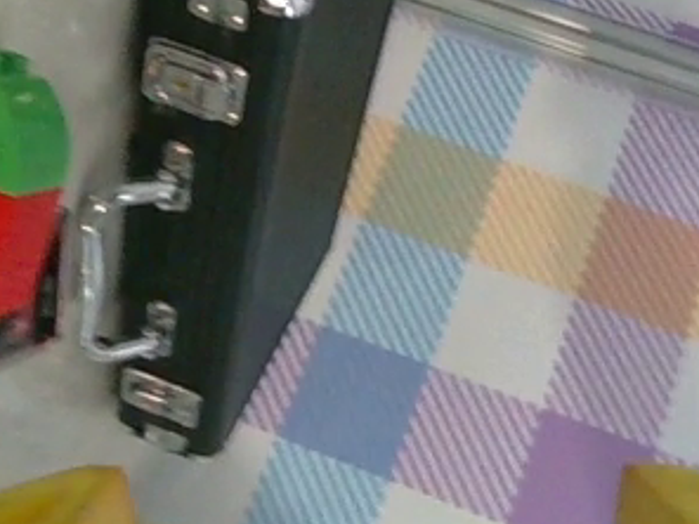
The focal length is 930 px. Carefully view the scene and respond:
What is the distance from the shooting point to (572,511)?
68.4 cm

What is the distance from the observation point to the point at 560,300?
0.721 metres

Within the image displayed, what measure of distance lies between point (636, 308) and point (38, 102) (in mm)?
561

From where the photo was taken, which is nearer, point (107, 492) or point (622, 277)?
point (107, 492)

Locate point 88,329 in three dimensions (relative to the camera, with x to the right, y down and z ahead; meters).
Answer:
(-0.116, 0.029, 0.419)

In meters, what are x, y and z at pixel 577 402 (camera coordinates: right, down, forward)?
(0.170, 0.103, 0.702)

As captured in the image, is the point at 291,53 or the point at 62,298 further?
the point at 62,298

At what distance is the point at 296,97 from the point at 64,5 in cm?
10.3

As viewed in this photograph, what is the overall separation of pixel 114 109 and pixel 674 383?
19.65 inches

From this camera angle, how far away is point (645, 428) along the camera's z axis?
69.8 centimetres

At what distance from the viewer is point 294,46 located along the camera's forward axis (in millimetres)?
341

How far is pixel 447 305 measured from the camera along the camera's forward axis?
72.1cm

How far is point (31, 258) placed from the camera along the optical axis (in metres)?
0.272

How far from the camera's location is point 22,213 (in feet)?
0.842

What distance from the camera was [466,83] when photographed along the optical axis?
76.4cm

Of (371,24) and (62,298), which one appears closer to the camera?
(62,298)

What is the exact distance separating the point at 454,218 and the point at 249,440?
231 millimetres

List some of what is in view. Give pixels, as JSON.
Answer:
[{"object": "padlock", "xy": [22, 319]}]
